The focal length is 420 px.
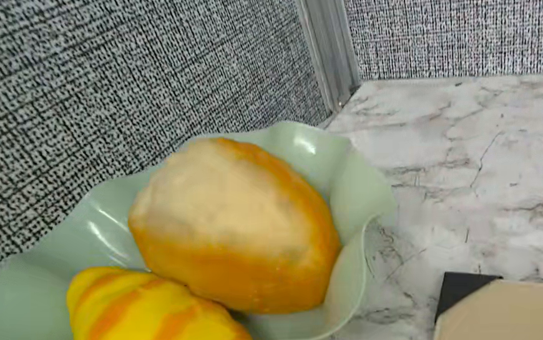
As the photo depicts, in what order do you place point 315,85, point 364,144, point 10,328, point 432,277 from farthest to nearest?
1. point 315,85
2. point 364,144
3. point 10,328
4. point 432,277

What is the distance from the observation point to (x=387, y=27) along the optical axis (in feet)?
1.64

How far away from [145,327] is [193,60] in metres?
0.24

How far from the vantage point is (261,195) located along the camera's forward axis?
0.769 ft

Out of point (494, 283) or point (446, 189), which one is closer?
point (494, 283)

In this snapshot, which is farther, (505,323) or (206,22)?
(206,22)

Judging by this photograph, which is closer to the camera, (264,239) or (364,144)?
(264,239)

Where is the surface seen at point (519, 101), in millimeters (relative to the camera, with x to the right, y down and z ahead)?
(232, -62, 353)

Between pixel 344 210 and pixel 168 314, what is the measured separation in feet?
0.35

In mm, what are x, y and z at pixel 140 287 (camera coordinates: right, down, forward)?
(-64, 57, 238)

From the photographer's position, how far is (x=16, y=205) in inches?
12.06

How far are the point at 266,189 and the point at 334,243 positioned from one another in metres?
0.05

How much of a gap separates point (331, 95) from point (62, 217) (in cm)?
32.1

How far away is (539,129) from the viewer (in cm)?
30.9

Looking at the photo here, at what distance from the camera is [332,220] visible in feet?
0.81

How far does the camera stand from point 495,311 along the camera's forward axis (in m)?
0.20

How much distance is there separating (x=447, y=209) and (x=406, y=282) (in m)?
0.07

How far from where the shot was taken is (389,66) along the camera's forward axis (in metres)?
0.52

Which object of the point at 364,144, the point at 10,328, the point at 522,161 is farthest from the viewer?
the point at 364,144

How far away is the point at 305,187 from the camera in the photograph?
0.25 metres

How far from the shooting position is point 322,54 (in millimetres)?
524

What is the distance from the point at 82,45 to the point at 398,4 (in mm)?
325

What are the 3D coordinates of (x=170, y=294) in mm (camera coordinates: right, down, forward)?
(-48, 61, 232)
